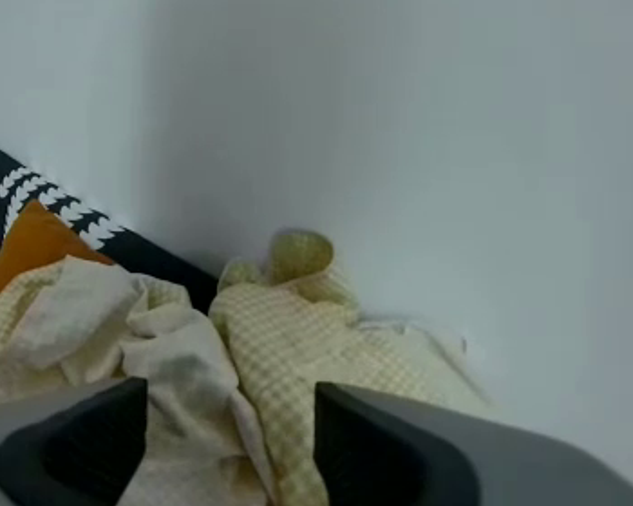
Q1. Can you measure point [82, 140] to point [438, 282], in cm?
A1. approximately 43.2 centimetres

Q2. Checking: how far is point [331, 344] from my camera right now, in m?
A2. approximately 0.170 metres

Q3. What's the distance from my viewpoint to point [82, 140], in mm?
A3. approximately 254 millimetres

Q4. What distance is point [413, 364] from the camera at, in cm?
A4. approximately 19.0 centimetres

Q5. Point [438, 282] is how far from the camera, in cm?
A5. approximately 22.4 centimetres

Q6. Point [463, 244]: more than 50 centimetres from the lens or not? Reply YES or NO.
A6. NO

